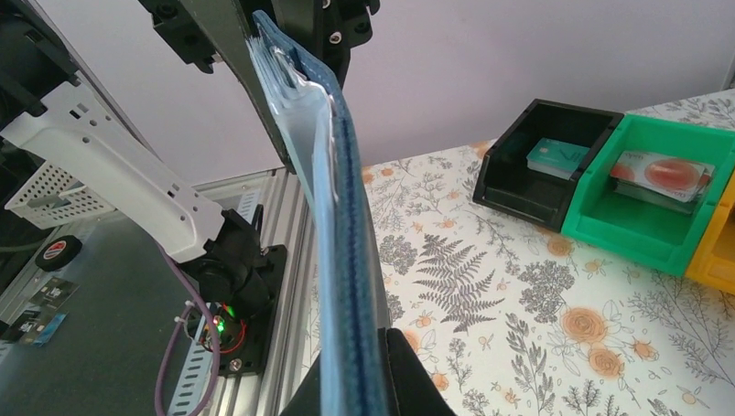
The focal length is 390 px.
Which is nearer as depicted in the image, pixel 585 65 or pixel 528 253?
pixel 528 253

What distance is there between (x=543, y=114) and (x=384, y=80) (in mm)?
248

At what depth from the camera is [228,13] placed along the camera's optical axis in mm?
138

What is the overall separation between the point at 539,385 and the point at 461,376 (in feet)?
0.24

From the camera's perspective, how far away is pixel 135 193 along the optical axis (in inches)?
14.38

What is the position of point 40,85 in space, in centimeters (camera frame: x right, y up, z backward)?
(-26.7, 10.0, -31.6)

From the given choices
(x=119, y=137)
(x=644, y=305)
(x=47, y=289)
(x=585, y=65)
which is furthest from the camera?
(x=47, y=289)

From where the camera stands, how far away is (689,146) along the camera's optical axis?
1.534 feet

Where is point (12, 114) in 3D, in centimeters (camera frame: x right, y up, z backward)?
(-27.7, 7.3, -30.2)

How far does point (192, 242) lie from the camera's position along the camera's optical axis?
15.97 inches

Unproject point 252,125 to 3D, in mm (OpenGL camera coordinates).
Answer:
(-208, 148, -707)

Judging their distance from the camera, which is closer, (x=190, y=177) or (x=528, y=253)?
(x=528, y=253)

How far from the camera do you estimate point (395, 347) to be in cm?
7.8

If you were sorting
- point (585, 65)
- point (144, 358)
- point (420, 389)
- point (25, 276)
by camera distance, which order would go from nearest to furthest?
point (420, 389) → point (144, 358) → point (585, 65) → point (25, 276)

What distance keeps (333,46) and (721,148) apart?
0.49 meters

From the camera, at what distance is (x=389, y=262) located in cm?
53.9

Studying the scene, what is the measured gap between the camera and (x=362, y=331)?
6.4 centimetres

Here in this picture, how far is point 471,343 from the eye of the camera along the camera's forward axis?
1.406 feet

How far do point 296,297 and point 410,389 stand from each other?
497mm

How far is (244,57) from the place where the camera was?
14.1 cm

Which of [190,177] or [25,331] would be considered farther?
[190,177]

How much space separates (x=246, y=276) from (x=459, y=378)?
27.1cm

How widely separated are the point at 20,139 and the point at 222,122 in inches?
15.80
